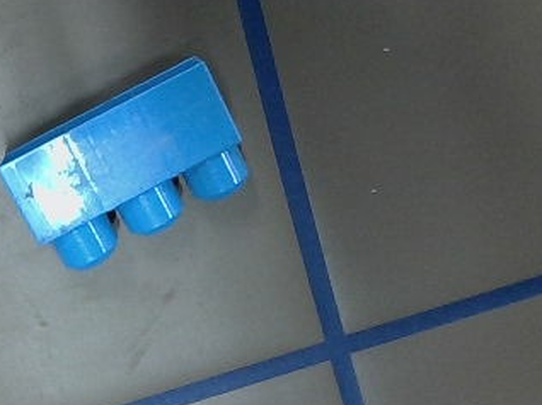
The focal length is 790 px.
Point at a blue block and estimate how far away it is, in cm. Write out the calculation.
Position in the image: (118, 157)
Opposite edges: (27, 221), (229, 116)
Apparent size = √((229 - 27)² + (221 - 116)²) = 228 px
Real size ≈ 9.4 cm
Depth = focal length · real size / apparent size = 790 · 9.4 / 228 = 32.6 cm
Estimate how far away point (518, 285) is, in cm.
38.1
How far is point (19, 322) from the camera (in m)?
0.365
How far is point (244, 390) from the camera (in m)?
0.379
